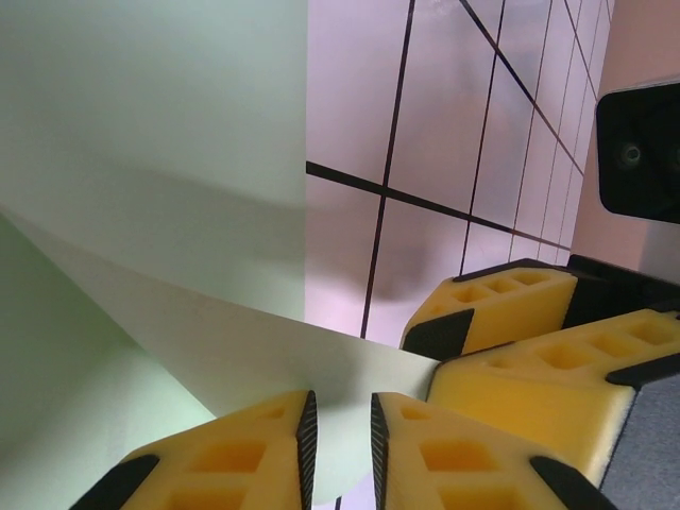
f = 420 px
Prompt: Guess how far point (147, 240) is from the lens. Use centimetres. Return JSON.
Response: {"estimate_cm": 9.6}

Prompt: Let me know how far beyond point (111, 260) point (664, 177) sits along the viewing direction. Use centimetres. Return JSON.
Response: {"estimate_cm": 3.9}

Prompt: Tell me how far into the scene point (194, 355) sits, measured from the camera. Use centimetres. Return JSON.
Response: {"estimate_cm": 9.8}

